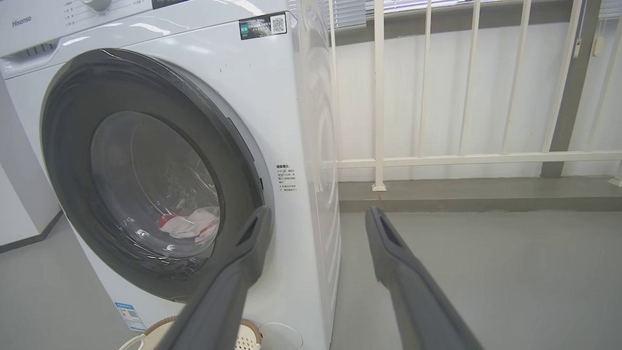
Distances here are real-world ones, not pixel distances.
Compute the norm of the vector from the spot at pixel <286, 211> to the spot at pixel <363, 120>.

about 78.1 cm

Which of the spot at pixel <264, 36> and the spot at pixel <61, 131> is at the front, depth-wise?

the spot at pixel <264, 36>

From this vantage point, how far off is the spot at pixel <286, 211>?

about 38.4 cm

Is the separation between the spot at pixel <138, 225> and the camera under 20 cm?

no

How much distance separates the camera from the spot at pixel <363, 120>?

about 105.1 cm

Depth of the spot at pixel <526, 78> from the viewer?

about 90.4 cm

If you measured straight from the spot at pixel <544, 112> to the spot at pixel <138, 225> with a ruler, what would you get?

about 144.4 cm

